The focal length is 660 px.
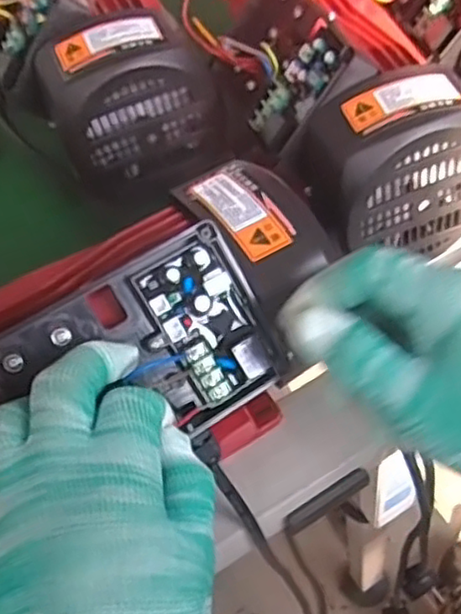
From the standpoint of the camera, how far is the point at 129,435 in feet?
0.886

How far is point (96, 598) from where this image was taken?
0.241 metres

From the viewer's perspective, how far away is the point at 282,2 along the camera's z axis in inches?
18.85

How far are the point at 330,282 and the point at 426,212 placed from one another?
0.527ft

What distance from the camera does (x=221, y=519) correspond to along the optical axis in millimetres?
384

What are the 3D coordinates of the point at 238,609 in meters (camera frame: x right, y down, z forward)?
(0.014, 0.495, 1.032)

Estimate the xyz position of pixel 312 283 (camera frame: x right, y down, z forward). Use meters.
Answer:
(0.038, -0.009, 0.299)

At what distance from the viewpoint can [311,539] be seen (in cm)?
103.3

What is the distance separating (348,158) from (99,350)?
0.184 metres

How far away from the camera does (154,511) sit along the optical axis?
25.9 centimetres

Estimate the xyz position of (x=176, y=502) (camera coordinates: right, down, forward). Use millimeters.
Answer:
(-22, 85, 282)

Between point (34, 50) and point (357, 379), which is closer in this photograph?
point (357, 379)

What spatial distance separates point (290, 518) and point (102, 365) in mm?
173

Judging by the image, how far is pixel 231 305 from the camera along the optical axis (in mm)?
342

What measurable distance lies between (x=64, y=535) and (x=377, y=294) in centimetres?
15.7

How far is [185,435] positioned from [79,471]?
2.65 inches

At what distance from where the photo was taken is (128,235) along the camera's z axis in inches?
15.22

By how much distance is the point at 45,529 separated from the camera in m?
0.253

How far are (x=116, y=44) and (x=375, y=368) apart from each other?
30.4 centimetres
